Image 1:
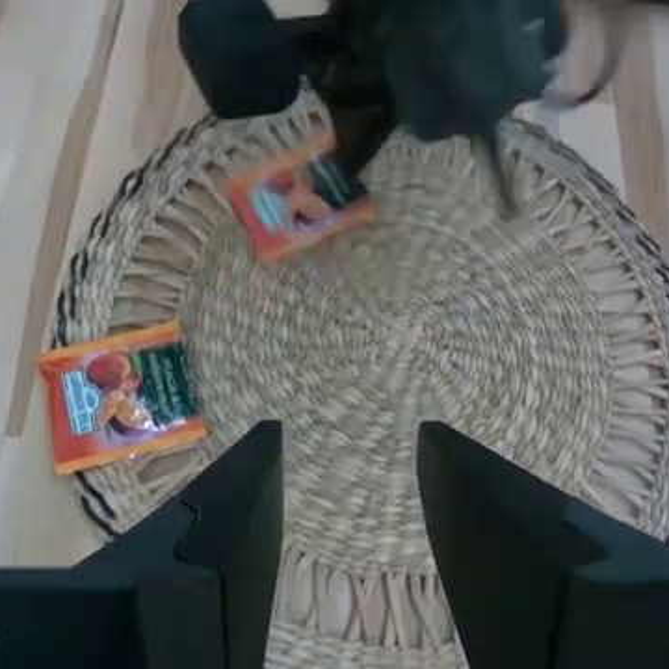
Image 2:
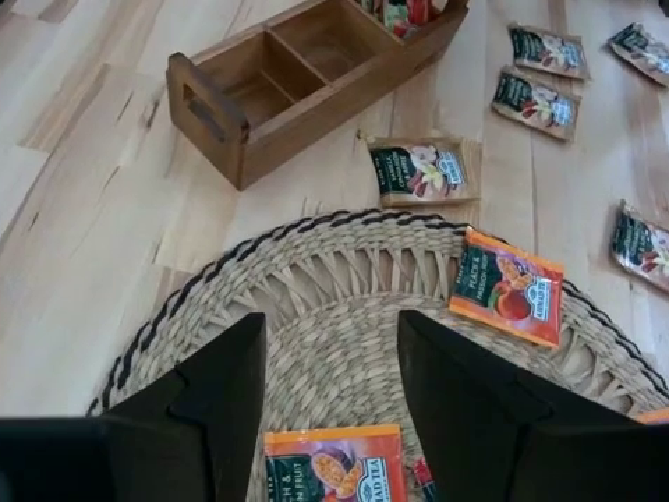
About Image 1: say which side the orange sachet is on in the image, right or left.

left

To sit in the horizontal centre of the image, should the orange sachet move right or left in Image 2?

left

